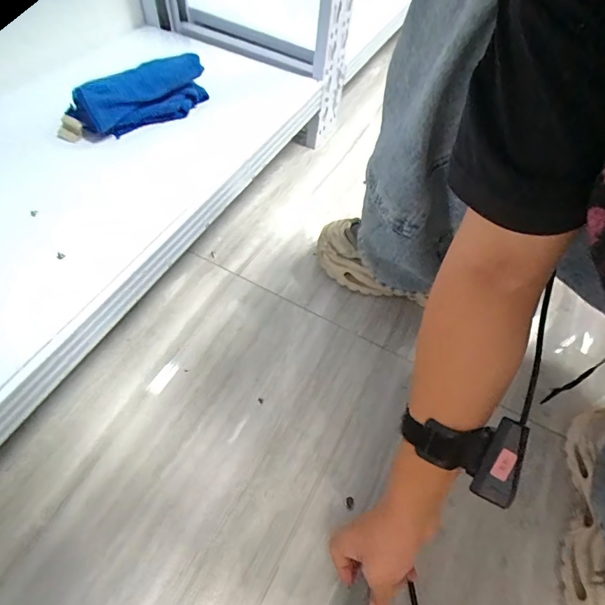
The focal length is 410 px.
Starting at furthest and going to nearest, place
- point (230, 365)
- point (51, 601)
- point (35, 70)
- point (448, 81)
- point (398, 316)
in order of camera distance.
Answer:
point (35, 70), point (398, 316), point (230, 365), point (51, 601), point (448, 81)

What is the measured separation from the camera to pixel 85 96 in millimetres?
556

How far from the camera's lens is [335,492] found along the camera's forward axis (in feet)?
1.60

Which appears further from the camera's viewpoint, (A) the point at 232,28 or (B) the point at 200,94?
(A) the point at 232,28

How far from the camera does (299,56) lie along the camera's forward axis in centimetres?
79.1

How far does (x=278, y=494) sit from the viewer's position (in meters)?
0.48

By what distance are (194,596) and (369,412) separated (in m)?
0.28

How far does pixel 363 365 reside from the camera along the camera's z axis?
58.5 cm

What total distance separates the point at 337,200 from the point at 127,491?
57.1 cm

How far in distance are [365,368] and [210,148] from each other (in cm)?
52.2

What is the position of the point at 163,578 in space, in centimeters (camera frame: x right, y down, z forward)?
(-14.5, 28.8, 43.1)

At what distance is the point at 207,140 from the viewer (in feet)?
2.53

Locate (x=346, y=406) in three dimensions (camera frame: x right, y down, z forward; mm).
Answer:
(58, 139, 553)

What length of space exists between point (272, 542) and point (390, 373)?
10.23 inches

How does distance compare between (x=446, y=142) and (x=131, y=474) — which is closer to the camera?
(x=446, y=142)

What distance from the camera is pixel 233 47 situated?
0.82 metres

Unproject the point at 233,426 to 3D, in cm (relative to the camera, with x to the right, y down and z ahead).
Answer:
(-8.7, 15.7, 52.2)

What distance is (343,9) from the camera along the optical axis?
0.67m

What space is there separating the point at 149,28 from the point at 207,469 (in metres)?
0.82

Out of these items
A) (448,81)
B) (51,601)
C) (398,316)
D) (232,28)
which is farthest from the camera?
(232,28)

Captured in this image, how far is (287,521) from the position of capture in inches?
18.41

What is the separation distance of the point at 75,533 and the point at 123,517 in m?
0.05
